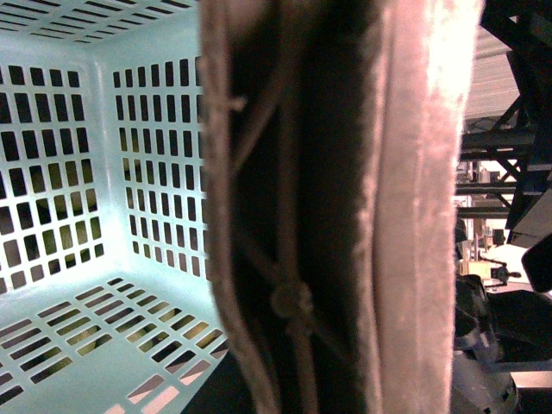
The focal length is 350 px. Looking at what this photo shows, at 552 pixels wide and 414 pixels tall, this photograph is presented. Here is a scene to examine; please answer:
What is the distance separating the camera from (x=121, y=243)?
0.34 meters

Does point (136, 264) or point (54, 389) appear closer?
point (54, 389)

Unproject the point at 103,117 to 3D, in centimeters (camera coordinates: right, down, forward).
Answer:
(-15.3, -8.4, 30.5)

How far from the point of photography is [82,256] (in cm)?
32.0

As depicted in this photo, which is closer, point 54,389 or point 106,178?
point 54,389

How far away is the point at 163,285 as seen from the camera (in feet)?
1.06

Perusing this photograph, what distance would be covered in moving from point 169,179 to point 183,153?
0.03m

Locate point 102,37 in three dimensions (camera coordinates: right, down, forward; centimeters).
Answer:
(-13.0, -13.1, 25.6)

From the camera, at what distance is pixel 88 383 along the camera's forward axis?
0.23 m

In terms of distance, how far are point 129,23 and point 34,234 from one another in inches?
7.21

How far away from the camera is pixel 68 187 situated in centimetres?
29.4

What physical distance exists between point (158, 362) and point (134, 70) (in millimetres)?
228

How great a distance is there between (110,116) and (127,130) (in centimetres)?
1.9

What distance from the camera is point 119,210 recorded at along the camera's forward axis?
33.5 cm

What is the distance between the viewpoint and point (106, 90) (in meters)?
0.30

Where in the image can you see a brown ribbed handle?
(328, 208)

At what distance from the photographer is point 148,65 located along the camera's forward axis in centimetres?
27.1
